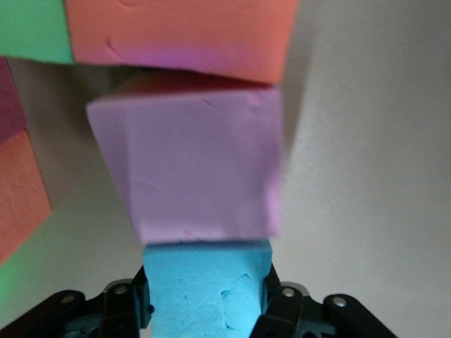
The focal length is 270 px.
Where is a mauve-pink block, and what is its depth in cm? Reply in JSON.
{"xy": [190, 141], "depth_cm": 9.1}
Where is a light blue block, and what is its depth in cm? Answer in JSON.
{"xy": [206, 285], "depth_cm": 12.6}
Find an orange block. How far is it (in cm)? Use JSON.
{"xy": [24, 200], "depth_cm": 16.0}
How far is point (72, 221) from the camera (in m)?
0.19
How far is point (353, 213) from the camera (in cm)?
17.7
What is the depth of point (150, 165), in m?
0.10
